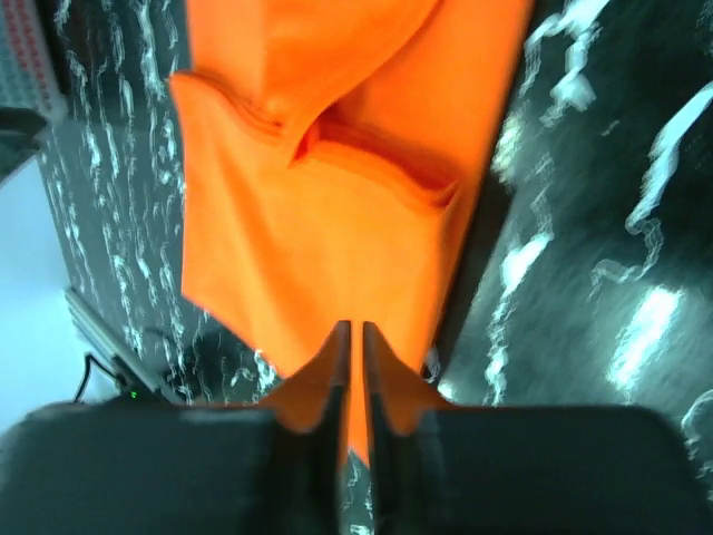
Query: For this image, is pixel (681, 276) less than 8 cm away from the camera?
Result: No.
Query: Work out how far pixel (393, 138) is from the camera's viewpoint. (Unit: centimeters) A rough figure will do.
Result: Depth: 20 cm.
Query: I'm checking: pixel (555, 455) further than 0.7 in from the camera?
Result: Yes.
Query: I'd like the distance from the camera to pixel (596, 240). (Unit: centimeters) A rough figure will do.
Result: The depth is 17 cm.
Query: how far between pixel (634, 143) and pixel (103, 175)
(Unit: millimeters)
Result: I'd say 513 mm.
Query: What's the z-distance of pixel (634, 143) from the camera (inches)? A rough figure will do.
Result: Estimated at 6 in.
